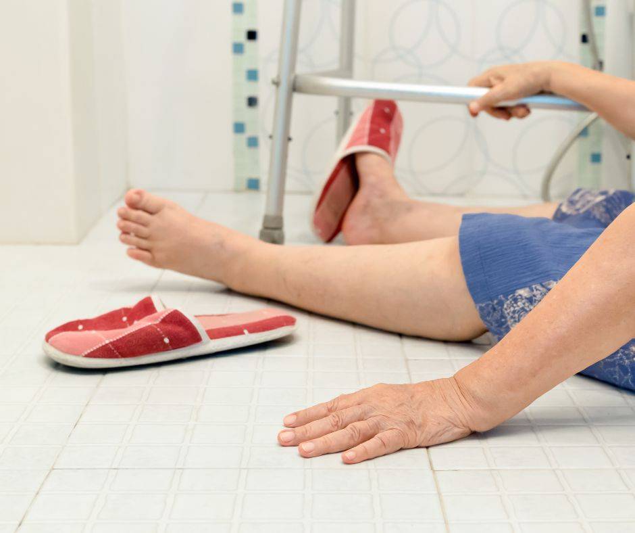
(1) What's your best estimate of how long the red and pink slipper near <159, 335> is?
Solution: Approximately 25 cm
